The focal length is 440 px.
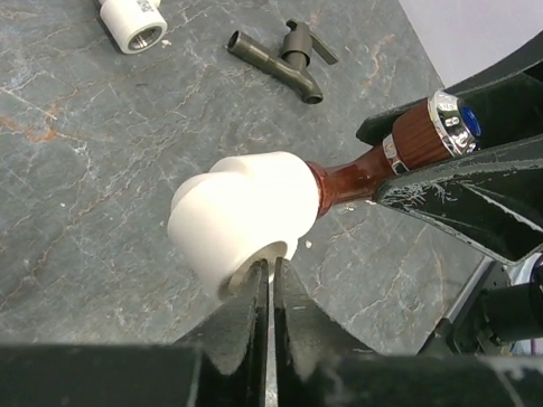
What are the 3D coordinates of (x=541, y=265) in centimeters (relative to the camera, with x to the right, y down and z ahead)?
(29.0, 6.7, 46.3)

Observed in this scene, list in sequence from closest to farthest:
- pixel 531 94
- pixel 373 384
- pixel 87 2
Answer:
pixel 373 384 → pixel 531 94 → pixel 87 2

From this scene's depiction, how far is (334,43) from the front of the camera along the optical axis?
0.530m

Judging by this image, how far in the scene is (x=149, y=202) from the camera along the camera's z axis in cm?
29.5

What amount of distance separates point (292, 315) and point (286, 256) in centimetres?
5.5

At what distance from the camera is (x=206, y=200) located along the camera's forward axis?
14.2 cm

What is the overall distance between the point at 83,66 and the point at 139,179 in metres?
0.086

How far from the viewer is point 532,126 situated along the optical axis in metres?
0.222

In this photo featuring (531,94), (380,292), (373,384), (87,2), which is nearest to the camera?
(373,384)

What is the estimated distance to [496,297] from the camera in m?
0.498

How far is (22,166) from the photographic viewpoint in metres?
0.251

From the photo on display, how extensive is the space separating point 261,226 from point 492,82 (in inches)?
5.79

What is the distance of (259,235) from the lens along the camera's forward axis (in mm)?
136

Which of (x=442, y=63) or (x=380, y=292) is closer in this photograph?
(x=380, y=292)

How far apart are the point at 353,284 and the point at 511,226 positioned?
0.683 feet

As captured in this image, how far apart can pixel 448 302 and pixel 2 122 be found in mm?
456

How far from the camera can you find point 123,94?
31.2 centimetres

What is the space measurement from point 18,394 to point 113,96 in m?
0.302

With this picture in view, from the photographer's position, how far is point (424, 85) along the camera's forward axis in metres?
0.661

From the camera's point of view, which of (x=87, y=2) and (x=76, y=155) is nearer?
(x=76, y=155)

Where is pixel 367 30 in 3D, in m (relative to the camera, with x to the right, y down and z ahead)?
(0.131, -0.235, 0.600)

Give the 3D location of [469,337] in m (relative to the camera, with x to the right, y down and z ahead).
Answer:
(0.217, 0.147, 0.473)

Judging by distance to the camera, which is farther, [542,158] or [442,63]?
[442,63]
